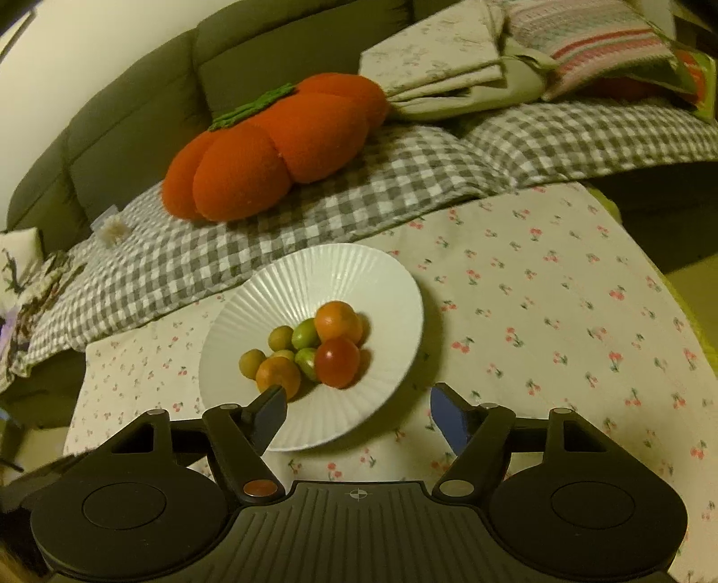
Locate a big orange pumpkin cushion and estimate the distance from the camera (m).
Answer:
(278, 144), 0.353 m

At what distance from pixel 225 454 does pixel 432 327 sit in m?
0.246

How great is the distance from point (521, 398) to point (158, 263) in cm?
49.6

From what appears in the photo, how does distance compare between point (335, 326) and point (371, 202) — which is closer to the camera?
point (335, 326)

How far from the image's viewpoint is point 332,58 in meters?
0.644

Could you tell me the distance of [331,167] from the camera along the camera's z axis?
381mm

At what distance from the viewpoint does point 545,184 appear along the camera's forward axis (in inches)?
13.54

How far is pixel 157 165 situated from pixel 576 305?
40.42 inches

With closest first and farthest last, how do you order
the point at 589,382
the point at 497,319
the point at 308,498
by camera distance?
the point at 308,498, the point at 589,382, the point at 497,319

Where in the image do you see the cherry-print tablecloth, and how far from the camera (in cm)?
(561, 292), 26.6 cm

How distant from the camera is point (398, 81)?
0.477m

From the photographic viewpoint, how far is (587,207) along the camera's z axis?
299mm

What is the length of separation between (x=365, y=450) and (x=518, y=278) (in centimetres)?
20.8

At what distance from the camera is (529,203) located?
1.083ft

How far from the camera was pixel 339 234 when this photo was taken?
38.9 cm

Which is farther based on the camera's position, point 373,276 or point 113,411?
point 113,411

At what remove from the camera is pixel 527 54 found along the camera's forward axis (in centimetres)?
35.0

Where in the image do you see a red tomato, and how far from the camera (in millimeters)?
[337, 361], 249 millimeters

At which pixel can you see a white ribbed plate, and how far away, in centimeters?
[314,278], 34.6 centimeters

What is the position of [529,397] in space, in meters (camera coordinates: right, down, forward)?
(0.127, 0.065, 0.222)

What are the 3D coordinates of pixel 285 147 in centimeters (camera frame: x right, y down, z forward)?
(-8.8, -19.1, 35.3)
